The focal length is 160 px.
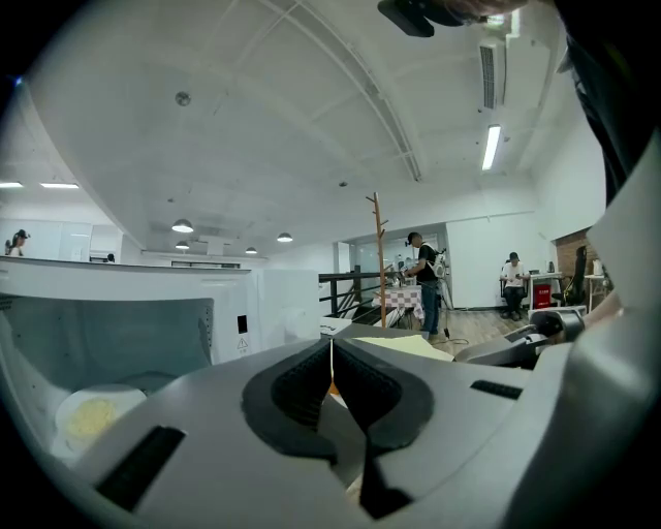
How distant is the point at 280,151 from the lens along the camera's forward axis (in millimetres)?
2767

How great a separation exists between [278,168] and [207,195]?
2.350 meters

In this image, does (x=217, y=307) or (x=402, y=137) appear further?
(x=402, y=137)

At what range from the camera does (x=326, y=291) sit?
355.7cm

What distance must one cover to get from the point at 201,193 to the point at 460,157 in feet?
21.753

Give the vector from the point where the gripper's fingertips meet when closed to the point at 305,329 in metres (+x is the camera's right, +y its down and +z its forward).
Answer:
(-0.043, 0.036, 0.096)

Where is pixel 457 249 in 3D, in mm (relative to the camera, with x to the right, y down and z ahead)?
(3081, -374, 3195)

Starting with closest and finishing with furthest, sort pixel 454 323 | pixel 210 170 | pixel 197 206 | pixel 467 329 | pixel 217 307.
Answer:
pixel 217 307 → pixel 467 329 → pixel 454 323 → pixel 210 170 → pixel 197 206

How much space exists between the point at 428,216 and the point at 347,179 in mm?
2323

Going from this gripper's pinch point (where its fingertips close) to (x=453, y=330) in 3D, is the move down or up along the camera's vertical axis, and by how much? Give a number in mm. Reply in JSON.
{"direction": "down", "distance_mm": 1081}

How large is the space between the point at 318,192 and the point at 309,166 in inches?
45.63

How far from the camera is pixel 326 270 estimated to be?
208.77 inches

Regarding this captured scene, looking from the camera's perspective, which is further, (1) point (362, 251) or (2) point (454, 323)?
(1) point (362, 251)

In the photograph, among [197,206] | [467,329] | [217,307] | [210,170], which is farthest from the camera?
[197,206]

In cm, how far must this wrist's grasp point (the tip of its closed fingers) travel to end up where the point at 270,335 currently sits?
11.0

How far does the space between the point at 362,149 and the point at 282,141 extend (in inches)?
64.29

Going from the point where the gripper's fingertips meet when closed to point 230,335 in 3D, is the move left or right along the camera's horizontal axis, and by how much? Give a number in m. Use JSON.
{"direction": "left", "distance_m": 0.126}

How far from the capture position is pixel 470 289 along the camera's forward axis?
2.988 m

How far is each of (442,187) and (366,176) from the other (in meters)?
2.016

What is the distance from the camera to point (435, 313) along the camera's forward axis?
207.2 centimetres

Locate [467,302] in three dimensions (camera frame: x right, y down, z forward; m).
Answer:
(3.307, 0.904, 3.019)

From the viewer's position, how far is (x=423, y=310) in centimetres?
206.6

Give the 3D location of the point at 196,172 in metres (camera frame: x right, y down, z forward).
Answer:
(-3.138, -2.187, 2.685)

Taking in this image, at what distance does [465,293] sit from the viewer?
3065 millimetres

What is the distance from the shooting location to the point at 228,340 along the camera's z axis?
15.7cm

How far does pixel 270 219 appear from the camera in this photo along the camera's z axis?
18.751 ft

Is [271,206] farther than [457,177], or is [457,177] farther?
[271,206]
